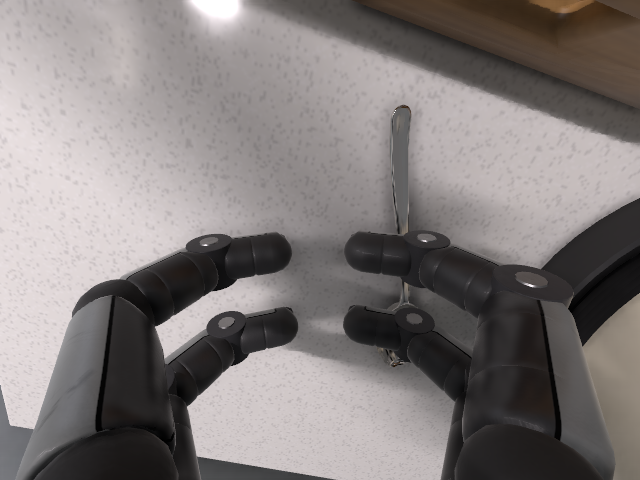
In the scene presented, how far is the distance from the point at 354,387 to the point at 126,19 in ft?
0.725

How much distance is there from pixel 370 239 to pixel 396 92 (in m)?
0.063

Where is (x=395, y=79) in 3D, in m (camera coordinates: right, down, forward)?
(0.031, -0.065, 0.114)

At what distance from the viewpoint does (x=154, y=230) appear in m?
0.141

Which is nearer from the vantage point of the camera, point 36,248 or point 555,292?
point 555,292

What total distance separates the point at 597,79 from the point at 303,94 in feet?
0.358

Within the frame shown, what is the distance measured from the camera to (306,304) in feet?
0.524

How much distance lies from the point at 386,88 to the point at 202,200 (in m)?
0.096

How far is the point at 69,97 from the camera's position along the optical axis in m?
0.117

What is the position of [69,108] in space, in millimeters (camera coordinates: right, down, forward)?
(-106, -55, 118)

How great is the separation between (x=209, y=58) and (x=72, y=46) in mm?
53

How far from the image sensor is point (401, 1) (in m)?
0.092

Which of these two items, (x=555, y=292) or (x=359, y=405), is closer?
(x=555, y=292)

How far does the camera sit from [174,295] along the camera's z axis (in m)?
0.083

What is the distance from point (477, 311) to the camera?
0.080 m

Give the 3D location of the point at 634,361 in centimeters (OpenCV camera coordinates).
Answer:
(12.5, 4.8, 11.1)

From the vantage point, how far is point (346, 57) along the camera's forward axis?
11.1 cm

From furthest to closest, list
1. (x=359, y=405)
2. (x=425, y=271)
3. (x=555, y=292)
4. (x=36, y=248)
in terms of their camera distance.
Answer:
(x=359, y=405) → (x=36, y=248) → (x=425, y=271) → (x=555, y=292)

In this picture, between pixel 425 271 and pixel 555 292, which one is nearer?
pixel 555 292

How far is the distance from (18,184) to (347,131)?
0.155 metres

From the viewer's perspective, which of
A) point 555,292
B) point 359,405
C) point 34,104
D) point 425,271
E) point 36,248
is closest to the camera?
point 555,292

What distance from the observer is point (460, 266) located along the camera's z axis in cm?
8.5

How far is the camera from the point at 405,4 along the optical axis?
0.304ft
